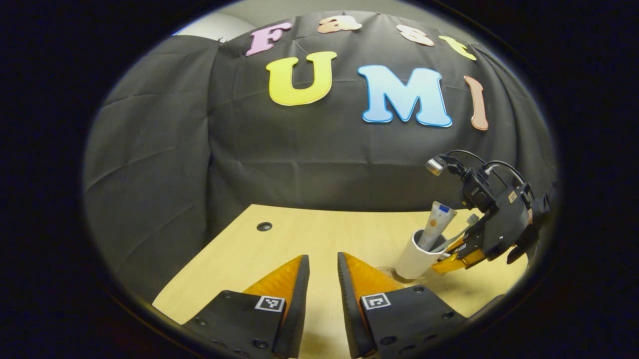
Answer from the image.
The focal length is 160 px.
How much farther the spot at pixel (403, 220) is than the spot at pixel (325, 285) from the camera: 25.6 cm.
